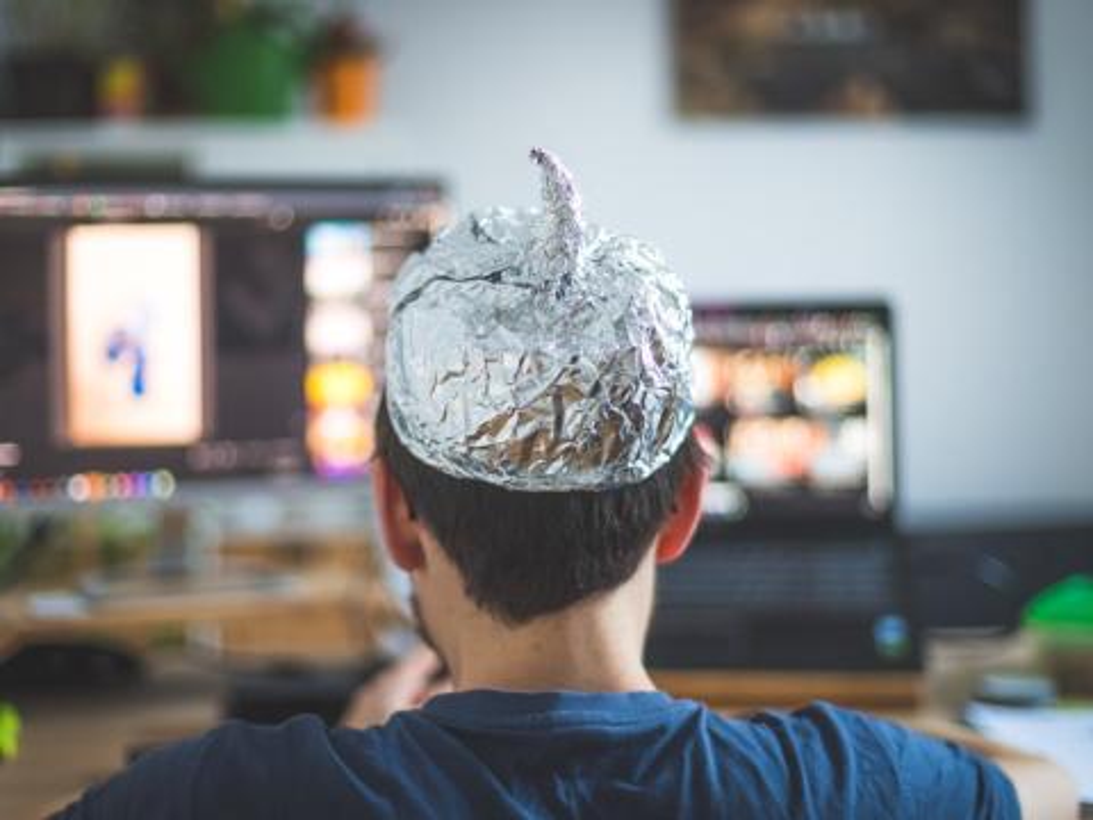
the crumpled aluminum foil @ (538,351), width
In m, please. approximately 0.194 meters
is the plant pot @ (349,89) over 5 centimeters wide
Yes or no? yes
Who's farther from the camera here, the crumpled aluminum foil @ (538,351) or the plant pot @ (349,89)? the plant pot
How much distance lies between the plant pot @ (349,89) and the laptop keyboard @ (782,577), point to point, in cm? approximately 204.0 centimeters
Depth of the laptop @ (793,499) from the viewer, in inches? approximately 82.4 inches
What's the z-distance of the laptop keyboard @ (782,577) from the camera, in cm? approximately 204.8 centimeters
